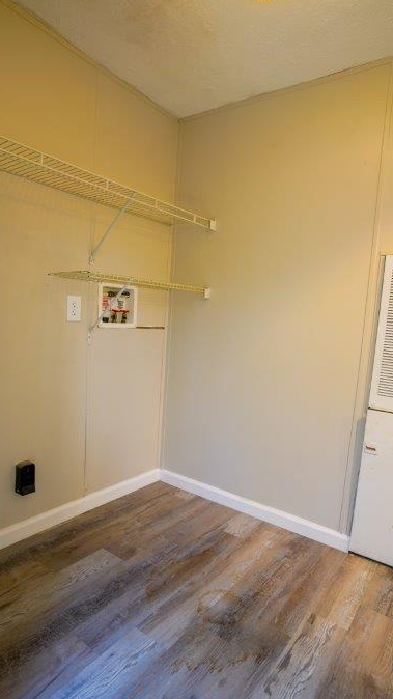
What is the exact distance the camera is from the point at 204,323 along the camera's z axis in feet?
8.64

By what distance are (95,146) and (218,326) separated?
124 cm

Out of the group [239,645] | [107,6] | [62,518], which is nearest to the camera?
[239,645]

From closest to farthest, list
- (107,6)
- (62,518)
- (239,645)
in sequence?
1. (239,645)
2. (107,6)
3. (62,518)

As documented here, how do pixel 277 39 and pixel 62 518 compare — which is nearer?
pixel 277 39

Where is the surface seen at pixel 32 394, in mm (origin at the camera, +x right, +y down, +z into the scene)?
(-851, 237, 2044)

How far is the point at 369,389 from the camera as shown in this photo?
201 cm

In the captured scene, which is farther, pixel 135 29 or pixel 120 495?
pixel 120 495

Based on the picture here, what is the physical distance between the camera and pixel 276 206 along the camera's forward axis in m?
2.31

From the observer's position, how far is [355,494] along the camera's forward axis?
2.06 m

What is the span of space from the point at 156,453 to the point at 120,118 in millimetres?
2177

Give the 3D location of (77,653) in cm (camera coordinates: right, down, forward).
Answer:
(-43, 110, 138)

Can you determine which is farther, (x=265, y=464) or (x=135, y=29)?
(x=265, y=464)

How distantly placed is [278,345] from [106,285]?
1075mm

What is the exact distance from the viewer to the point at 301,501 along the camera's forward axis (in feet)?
7.39

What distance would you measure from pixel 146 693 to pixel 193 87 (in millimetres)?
2855

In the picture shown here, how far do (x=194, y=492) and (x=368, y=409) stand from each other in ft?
4.37

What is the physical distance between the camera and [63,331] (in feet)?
7.06

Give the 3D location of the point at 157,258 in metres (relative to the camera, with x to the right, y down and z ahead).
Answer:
(-0.26, -0.61, 2.68)

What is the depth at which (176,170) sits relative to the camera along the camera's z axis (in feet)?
9.00

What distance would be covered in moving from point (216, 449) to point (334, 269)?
1.35 meters

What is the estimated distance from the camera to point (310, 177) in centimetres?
219

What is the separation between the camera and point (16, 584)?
172cm
